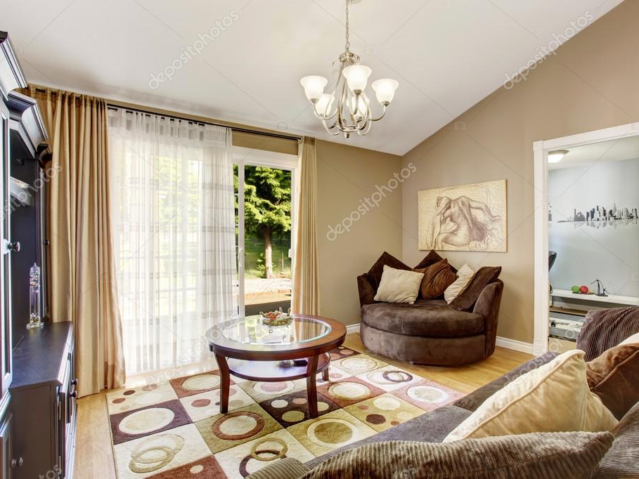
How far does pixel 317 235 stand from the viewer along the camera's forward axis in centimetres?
432

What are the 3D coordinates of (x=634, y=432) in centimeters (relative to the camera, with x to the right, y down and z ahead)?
(71, 44, 79)

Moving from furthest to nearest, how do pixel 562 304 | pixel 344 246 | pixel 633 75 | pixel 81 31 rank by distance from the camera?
pixel 562 304 > pixel 344 246 > pixel 633 75 > pixel 81 31

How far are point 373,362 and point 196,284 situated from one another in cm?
188

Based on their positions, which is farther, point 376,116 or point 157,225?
point 376,116

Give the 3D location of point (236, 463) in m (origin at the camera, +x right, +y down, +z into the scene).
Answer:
(-0.45, 1.23, 2.00)

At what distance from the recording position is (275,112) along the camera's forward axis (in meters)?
3.68

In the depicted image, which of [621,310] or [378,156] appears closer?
[621,310]

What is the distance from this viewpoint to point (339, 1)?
2.58 metres

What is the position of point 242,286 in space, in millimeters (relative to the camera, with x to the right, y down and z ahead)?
(-805, 494, 3854)

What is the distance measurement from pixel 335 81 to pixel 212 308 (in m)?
2.47

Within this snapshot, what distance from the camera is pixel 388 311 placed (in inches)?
146

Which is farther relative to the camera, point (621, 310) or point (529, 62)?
point (529, 62)

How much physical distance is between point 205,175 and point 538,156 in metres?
3.34

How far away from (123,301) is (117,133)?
144 centimetres

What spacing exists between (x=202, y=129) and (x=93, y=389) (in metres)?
2.43

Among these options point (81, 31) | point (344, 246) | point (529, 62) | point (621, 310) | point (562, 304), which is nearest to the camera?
point (621, 310)

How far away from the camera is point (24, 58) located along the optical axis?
2586mm

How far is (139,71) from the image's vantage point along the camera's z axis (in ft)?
9.38

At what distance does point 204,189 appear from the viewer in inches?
139

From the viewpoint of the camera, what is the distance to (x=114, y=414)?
2609mm

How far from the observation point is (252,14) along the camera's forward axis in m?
2.59

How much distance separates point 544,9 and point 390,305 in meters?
3.03
